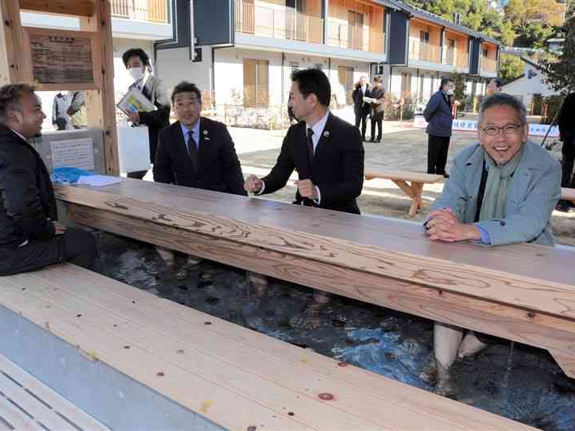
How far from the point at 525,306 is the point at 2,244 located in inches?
101

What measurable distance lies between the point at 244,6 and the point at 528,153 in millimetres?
18788

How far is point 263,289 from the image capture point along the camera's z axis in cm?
357

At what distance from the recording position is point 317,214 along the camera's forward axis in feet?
8.82

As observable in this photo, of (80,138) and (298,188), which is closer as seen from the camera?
(298,188)

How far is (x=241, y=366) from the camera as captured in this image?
1.85 meters

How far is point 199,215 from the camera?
2.67 m

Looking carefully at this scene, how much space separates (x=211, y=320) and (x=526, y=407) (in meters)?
1.48

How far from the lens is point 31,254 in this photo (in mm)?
2879

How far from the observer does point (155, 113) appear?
478cm

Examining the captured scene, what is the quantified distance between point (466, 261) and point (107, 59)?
332cm

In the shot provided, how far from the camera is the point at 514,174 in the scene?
2.26m

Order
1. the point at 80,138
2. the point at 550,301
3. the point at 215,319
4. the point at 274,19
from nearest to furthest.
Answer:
the point at 550,301
the point at 215,319
the point at 80,138
the point at 274,19

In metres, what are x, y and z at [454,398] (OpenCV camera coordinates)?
(0.77, 0.85, 2.38)

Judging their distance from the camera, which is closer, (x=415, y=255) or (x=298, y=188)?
(x=415, y=255)

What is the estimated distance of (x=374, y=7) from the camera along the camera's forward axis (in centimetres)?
2648

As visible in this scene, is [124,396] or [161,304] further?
[161,304]

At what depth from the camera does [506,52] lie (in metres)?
45.3

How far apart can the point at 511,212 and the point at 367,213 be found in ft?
12.3

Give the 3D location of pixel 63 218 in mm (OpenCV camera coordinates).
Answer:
(-1807, 23, 4191)

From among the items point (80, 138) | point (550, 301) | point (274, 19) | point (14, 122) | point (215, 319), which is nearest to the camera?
point (550, 301)

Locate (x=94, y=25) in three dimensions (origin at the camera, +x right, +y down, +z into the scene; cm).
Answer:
(-149, -147, 401)

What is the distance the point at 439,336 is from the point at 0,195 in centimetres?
240
